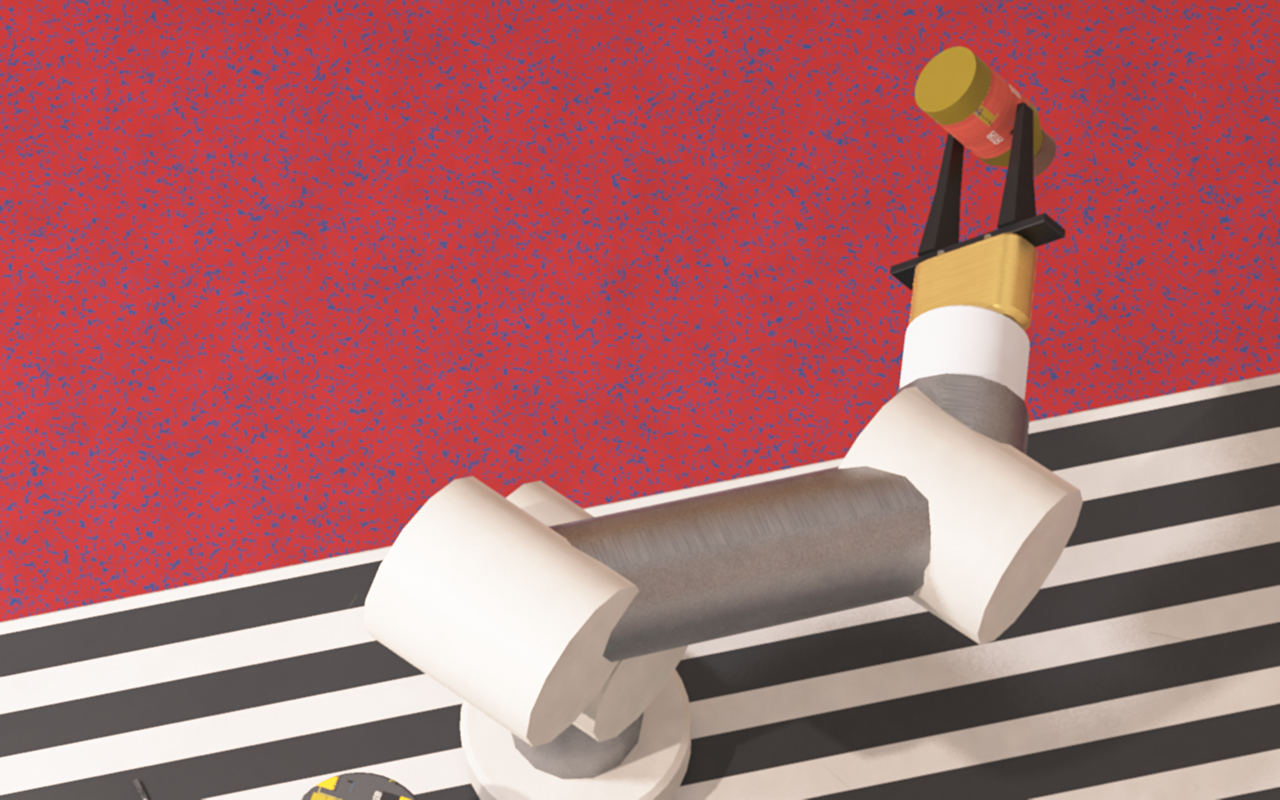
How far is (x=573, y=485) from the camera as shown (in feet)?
13.243

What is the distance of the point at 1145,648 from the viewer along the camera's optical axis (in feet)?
9.918

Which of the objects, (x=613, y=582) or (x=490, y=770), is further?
(x=490, y=770)

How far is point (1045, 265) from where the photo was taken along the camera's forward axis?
4.130m

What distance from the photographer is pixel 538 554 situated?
2.706 meters

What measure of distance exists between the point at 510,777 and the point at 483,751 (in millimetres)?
23

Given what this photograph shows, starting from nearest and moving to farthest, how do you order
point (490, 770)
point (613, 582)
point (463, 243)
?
point (613, 582)
point (490, 770)
point (463, 243)

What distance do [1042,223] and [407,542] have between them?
0.450m

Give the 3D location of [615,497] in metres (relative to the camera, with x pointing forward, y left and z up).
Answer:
(4.031, 0.020, -0.078)

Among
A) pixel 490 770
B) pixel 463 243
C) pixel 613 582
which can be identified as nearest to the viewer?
pixel 613 582

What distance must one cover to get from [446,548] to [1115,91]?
1623 millimetres

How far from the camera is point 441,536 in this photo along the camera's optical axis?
270.7cm

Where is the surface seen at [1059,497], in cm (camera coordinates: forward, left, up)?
(281.5, -23.4, -5.4)

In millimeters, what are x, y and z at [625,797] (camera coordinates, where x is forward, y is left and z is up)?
(2941, 8, -232)

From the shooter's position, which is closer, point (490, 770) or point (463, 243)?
point (490, 770)

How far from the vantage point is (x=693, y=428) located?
406.0 cm

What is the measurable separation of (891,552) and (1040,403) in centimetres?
128.3

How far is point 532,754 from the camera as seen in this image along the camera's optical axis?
2.936 meters

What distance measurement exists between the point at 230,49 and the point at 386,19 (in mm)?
134

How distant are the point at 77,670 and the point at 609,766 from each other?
0.333 meters

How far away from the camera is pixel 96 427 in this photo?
406.7 cm

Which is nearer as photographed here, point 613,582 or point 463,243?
point 613,582

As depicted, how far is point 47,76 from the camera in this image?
4.229 meters
